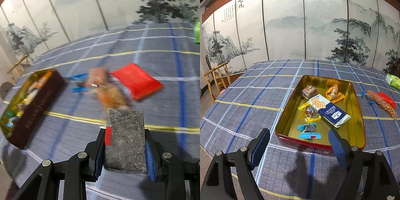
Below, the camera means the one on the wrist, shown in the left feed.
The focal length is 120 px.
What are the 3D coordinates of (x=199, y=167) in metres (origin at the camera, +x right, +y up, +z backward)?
(0.062, -0.046, -0.051)

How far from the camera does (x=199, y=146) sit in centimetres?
10.9

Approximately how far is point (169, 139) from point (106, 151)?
9.6cm

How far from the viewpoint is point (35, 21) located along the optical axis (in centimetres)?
121.0

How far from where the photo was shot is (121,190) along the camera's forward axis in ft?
0.398

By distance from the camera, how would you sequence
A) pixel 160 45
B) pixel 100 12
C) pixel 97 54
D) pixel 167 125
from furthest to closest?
pixel 100 12, pixel 97 54, pixel 160 45, pixel 167 125

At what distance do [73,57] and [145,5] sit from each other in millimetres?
779

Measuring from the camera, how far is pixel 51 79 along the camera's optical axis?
0.309m

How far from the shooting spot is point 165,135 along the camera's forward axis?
0.143m

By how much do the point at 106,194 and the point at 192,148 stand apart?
0.419 feet

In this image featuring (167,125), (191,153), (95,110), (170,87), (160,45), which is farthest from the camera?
(160,45)

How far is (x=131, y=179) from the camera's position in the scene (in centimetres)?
12.7

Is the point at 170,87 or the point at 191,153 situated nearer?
the point at 191,153

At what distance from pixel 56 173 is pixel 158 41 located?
39.5 centimetres

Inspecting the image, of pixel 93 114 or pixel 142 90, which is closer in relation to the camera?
pixel 142 90

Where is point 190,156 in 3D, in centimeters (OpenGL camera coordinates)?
(10.9, -7.3, -10.9)

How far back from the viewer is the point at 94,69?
292mm

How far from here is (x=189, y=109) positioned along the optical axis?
0.149 metres

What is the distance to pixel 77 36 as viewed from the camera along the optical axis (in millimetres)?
1212

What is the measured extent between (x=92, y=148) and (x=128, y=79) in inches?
6.52

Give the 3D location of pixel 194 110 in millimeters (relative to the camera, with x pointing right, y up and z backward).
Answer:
(141, -16, -144)

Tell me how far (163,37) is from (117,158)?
391 millimetres

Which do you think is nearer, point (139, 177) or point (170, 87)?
point (139, 177)
